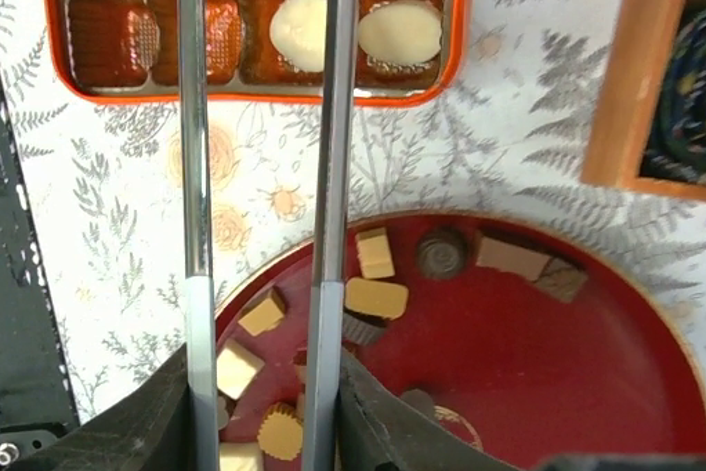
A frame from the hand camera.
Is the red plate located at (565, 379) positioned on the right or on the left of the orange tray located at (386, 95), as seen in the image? right
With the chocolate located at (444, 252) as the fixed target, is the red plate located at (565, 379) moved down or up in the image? up
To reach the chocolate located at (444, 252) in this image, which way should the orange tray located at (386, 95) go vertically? down
